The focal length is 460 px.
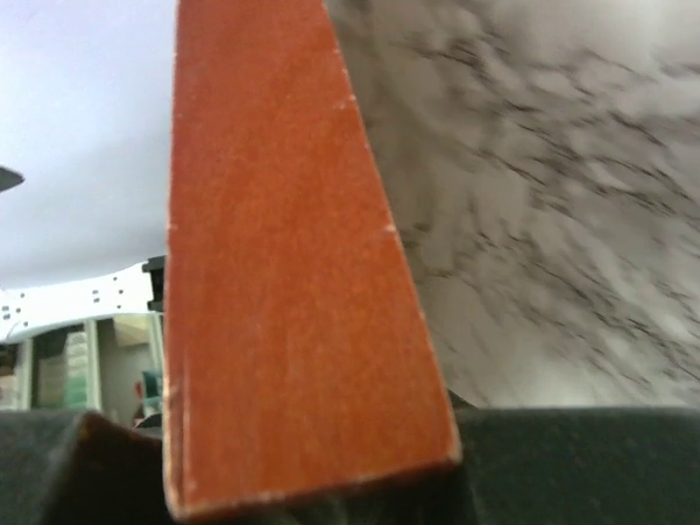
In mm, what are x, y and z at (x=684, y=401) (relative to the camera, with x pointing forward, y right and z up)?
(163, 121, -50)

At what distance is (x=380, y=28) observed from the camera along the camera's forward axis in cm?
30.7

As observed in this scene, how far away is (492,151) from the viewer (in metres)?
0.233

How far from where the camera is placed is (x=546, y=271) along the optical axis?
0.211 m

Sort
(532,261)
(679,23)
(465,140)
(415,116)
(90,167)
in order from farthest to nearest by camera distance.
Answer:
(90,167) > (415,116) > (465,140) > (532,261) > (679,23)

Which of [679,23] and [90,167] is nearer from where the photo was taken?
[679,23]

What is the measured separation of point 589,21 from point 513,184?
7.4 cm

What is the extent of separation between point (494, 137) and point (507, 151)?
0.012m

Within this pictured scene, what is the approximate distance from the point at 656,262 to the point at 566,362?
0.063 m

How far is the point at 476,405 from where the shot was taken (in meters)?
0.269

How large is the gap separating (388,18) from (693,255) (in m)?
0.232

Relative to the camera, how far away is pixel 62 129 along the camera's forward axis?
0.683 m

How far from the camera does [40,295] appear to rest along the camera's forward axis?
1.775 feet

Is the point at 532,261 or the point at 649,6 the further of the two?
the point at 532,261

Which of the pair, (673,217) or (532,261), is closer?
(673,217)

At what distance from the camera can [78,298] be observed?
0.544 m

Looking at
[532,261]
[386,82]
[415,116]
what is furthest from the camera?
[386,82]

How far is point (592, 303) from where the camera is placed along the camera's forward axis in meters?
0.192

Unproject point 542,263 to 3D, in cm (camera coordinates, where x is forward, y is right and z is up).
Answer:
(21.3, 9.0, -0.1)

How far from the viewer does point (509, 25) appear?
212 millimetres

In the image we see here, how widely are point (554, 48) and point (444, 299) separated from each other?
0.489 feet

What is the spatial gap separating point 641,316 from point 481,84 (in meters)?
0.134

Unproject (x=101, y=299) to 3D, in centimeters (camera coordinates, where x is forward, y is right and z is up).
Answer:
(54.7, -29.9, -4.5)
